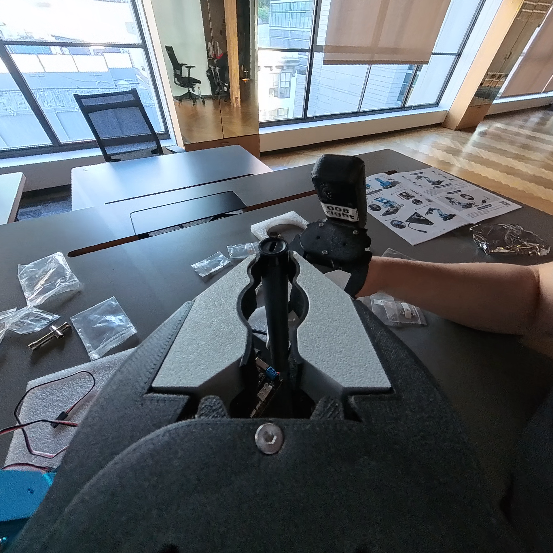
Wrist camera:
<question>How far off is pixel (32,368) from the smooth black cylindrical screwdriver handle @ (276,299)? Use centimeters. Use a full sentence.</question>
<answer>distance from the smooth black cylindrical screwdriver handle @ (276,299) to pixel (32,368) is roughly 35.1 cm</answer>
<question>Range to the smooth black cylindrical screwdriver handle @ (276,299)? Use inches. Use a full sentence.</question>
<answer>From the viewpoint of this photo, the smooth black cylindrical screwdriver handle @ (276,299) is 5.9 in away.</answer>
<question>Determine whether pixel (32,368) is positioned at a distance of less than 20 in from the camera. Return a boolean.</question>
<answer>True</answer>
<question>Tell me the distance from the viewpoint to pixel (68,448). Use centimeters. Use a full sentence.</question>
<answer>The distance between the lens and pixel (68,448) is 5.2 cm.</answer>
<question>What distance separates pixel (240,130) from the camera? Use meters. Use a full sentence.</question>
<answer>The distance from the camera to pixel (240,130) is 2.793 m.</answer>
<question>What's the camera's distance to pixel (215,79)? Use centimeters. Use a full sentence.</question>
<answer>Relative to the camera, pixel (215,79) sits at a depth of 235.8 cm.</answer>
